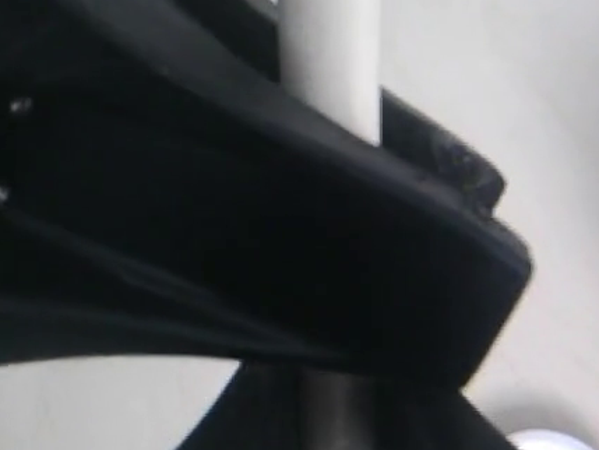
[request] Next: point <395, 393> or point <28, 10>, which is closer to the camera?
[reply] point <28, 10>
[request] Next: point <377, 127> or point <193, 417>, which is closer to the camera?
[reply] point <377, 127>
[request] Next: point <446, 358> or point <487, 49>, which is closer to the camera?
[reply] point <446, 358>
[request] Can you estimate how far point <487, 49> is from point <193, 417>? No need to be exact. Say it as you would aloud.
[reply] twenty-seven centimetres
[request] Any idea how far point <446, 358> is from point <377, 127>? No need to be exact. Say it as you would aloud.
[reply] three centimetres
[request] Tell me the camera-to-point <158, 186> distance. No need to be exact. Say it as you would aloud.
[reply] seven centimetres
